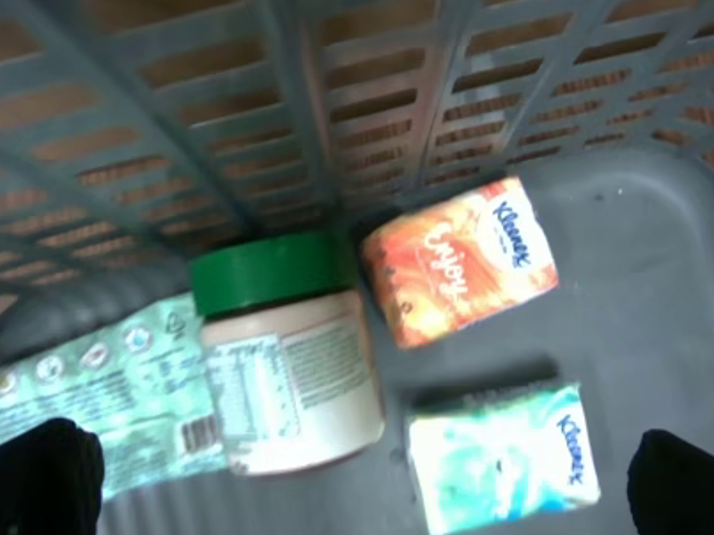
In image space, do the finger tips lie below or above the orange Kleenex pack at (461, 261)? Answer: In the picture, the finger tips are below the orange Kleenex pack at (461, 261).
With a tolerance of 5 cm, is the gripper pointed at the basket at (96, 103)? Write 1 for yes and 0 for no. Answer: 0
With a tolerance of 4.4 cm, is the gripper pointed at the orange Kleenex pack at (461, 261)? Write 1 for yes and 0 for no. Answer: 0
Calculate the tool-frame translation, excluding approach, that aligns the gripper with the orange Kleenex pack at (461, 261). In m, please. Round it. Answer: It's 0.04 m right and 0.04 m down.
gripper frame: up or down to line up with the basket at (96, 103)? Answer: Move up.
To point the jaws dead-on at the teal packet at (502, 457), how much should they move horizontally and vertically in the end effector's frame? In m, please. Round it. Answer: Go 0.06 m right and 0.11 m down.
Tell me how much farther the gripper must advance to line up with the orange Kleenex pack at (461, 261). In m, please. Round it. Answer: Roughly 0.15 m ahead of the tips.
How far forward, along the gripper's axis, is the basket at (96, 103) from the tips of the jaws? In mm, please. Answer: The basket at (96, 103) is 53 mm ahead.
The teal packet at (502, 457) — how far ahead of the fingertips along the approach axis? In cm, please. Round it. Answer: 11 cm from the fingertips.
